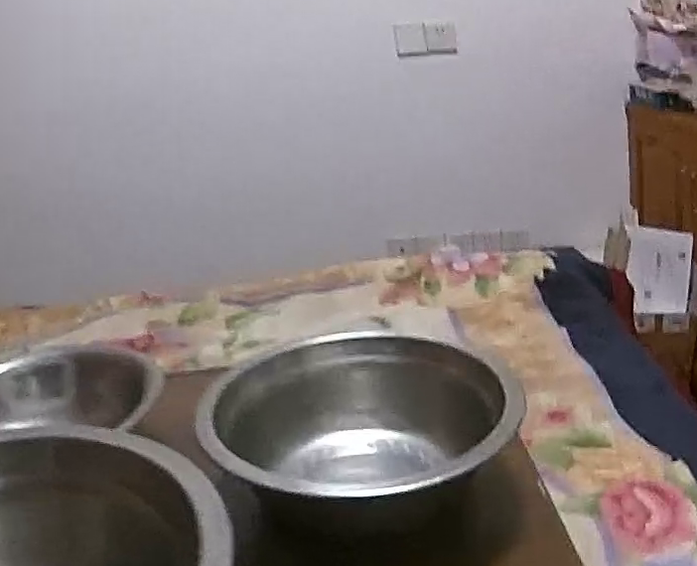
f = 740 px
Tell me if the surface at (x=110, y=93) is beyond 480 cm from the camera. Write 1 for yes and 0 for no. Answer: 0
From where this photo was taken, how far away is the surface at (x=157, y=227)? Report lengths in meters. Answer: ~2.117 m
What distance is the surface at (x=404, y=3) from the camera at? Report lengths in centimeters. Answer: ~198.1 cm
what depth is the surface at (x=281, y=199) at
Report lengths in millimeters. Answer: ~2119 mm
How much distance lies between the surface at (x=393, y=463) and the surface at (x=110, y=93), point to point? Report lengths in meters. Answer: ~1.910 m
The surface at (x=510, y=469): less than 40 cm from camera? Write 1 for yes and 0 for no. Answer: 1
